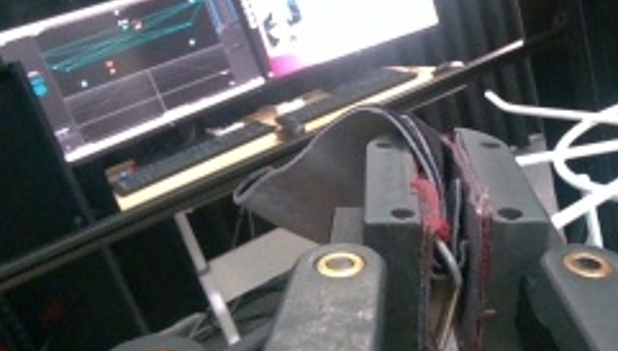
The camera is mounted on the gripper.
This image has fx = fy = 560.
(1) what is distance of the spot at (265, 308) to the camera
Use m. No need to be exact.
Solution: About 2.2 m.
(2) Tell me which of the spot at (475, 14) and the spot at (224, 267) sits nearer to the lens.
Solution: The spot at (224, 267).
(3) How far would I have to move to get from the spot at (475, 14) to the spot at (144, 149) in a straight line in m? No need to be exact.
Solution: About 1.6 m.
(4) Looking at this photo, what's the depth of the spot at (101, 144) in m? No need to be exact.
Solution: About 1.5 m.
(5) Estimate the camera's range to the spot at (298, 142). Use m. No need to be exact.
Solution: About 1.2 m.
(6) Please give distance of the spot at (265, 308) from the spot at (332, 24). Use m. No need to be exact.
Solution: About 1.1 m.
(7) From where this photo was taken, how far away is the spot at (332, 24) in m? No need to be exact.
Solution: About 1.7 m.
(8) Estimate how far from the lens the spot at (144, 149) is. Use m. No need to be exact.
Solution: About 1.6 m.
